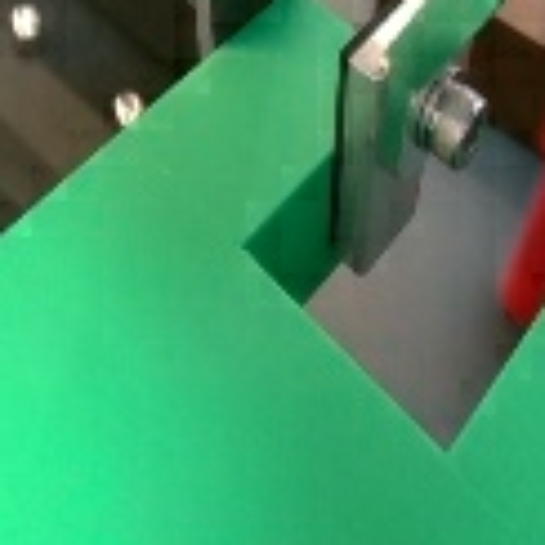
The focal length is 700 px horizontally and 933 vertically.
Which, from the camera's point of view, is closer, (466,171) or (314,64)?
(314,64)

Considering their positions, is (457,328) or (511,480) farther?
(457,328)

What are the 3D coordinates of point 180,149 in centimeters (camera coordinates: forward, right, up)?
(13.0, -1.7, 1.7)

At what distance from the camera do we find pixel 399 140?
122mm

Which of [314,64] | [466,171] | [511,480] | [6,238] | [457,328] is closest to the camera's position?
[511,480]

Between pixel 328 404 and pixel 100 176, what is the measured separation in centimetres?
5.3

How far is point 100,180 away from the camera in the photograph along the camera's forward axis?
4.96 inches

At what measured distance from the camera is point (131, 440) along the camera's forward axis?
0.10 meters

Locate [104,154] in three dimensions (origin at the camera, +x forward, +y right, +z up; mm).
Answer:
(129, -31, 16)

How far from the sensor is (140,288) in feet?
0.38

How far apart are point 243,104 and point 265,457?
0.06 m

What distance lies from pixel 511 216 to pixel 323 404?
0.454 feet

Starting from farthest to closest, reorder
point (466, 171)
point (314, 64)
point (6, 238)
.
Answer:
point (466, 171) → point (314, 64) → point (6, 238)

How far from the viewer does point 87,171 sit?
12.7 centimetres

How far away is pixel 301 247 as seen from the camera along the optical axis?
0.14m

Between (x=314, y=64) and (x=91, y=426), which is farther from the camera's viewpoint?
(x=314, y=64)

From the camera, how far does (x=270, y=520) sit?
0.10 meters

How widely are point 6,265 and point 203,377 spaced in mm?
38

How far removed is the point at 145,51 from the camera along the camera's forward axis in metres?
0.24

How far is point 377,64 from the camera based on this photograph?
0.11 metres

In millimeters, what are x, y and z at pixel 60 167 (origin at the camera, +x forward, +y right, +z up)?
(215, -65, 24)

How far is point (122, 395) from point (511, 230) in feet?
0.50
